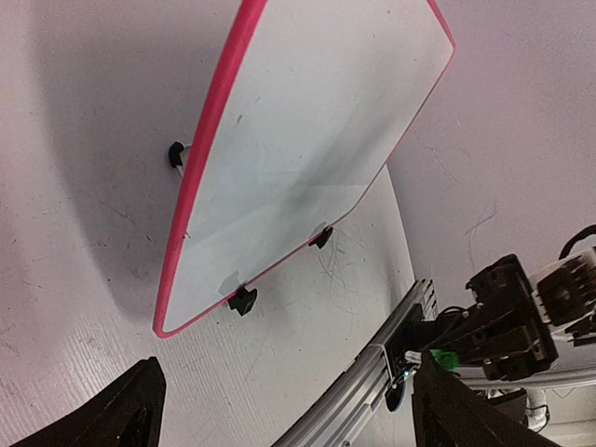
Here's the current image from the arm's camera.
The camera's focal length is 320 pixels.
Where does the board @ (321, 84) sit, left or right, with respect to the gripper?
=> To bring the tool in line with the board @ (321, 84), nudge it right.
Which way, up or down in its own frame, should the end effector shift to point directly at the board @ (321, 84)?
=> To aim directly at the board @ (321, 84), the end effector must shift, in its own frame, up.
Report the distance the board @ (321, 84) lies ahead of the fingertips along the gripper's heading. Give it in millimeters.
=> The approach depth from the fingertips to the board @ (321, 84) is about 99 mm.
